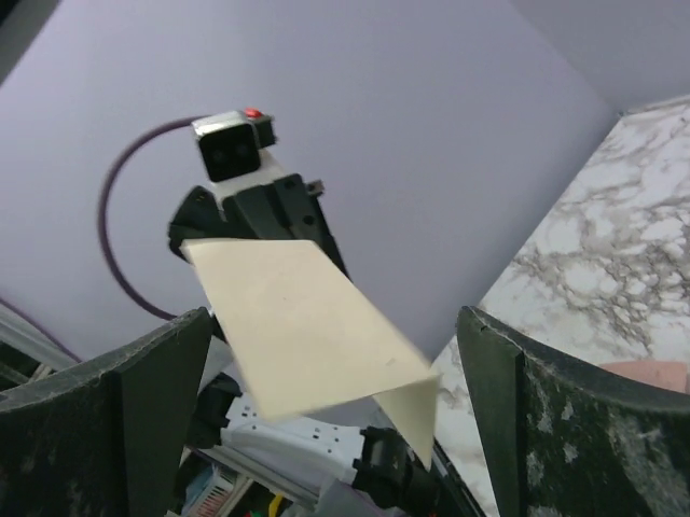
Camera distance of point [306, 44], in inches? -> 29.9
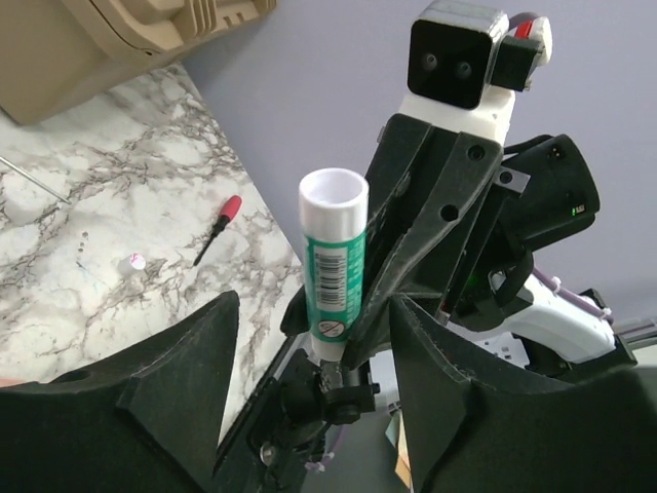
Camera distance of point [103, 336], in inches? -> 15.4
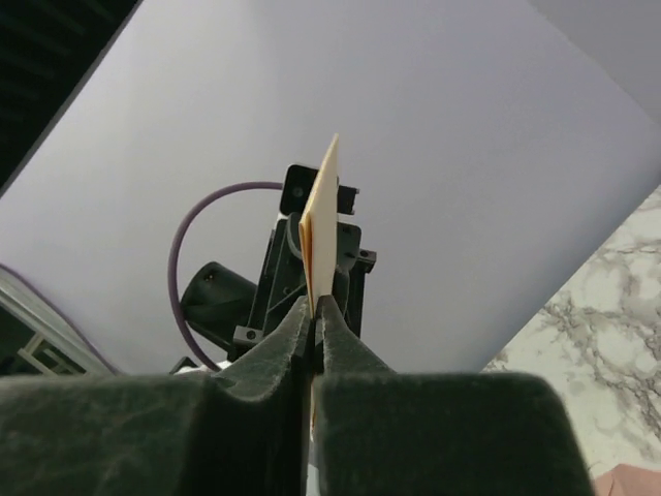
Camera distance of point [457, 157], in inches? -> 29.6
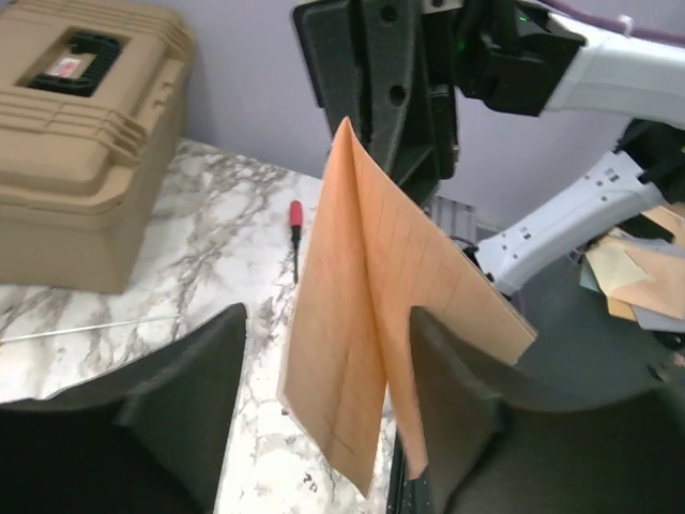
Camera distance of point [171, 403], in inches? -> 3.4
